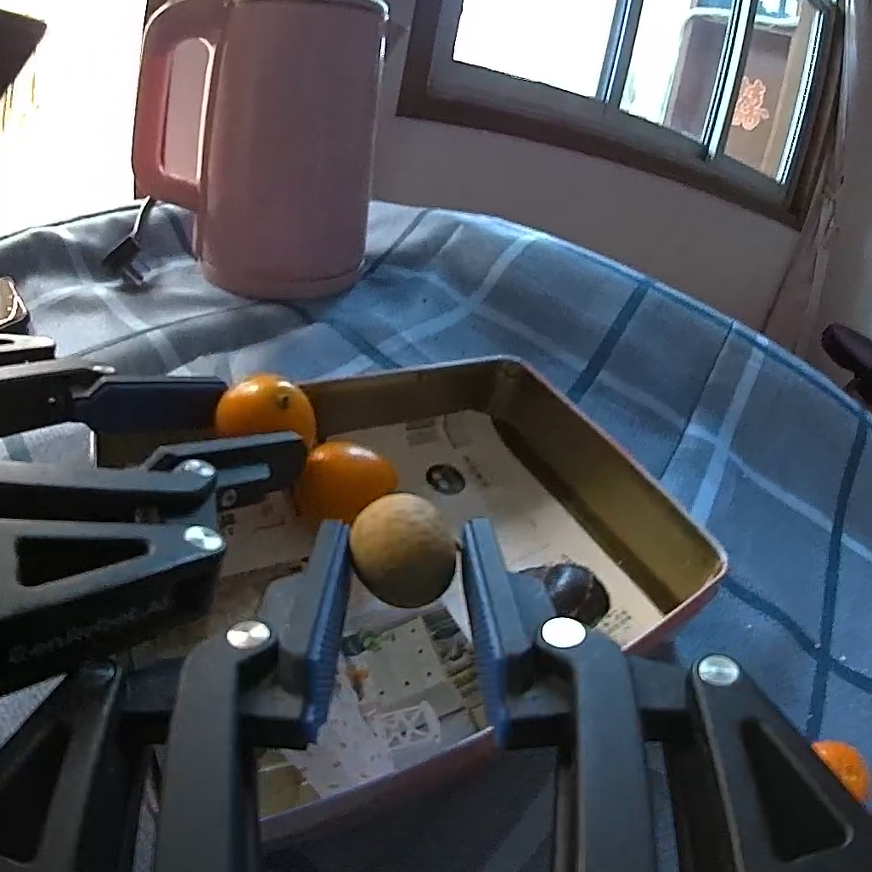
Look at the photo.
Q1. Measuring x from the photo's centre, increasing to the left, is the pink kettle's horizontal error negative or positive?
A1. positive

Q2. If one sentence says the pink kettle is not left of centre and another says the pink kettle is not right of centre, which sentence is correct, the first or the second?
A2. the second

